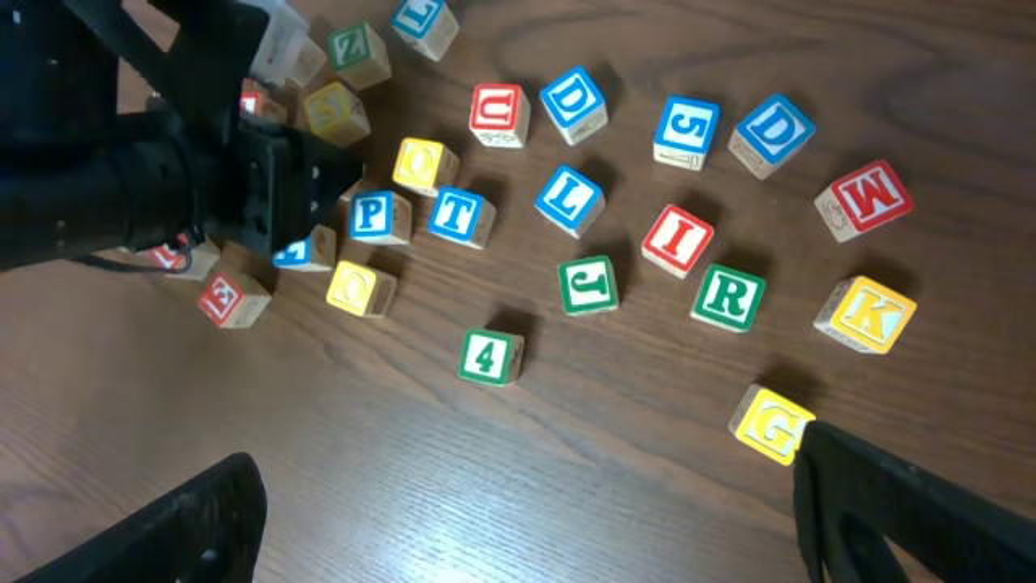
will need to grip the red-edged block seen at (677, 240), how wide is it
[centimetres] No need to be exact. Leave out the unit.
3
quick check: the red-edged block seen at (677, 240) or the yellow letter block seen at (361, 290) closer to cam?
red-edged block
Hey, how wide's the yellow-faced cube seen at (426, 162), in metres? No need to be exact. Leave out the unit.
0.04
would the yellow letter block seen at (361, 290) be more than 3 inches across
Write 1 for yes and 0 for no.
0
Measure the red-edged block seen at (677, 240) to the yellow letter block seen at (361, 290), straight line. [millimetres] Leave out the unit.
197
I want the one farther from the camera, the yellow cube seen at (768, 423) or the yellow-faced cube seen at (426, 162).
yellow-faced cube
